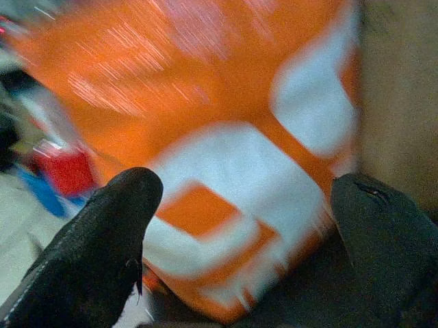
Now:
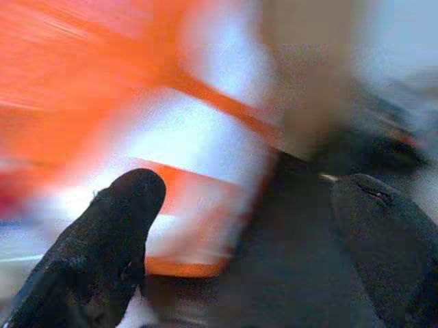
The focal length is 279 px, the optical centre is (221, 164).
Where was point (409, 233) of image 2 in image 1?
on the gripper
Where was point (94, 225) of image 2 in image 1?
on the gripper
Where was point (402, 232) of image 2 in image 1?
on the gripper
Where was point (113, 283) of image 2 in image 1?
on the gripper
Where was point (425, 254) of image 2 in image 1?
on the gripper
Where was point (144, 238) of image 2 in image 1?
on the gripper
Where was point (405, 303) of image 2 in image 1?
on the gripper
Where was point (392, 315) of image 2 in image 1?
on the gripper
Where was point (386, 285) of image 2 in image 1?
on the gripper
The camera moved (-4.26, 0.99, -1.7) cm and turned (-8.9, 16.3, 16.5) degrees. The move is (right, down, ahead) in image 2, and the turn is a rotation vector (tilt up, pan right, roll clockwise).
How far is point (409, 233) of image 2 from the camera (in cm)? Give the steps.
Same point in image 1: it moves with the camera, so can't triangulate
Depth by eye ≈ 6.5 cm
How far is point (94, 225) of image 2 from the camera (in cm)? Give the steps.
Same point in image 1: it moves with the camera, so can't triangulate
Depth by eye ≈ 6.5 cm
